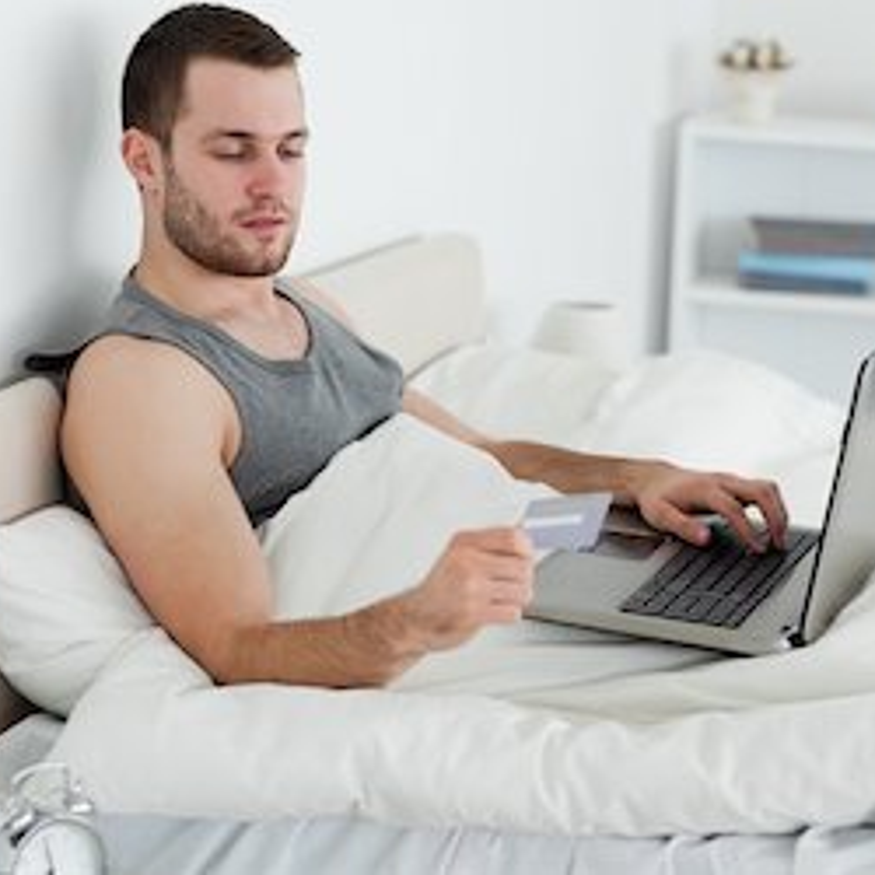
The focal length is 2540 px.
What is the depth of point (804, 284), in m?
4.438
